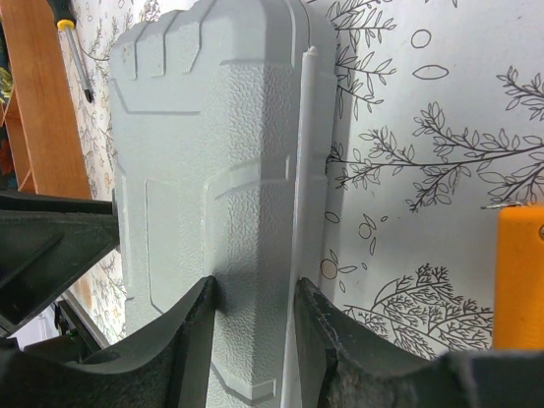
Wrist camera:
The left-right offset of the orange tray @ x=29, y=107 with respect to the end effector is 0.220 m to the left.
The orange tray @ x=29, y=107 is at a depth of 0.364 m.
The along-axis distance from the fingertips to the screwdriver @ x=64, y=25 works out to 0.286 m.
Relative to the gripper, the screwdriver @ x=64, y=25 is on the left.
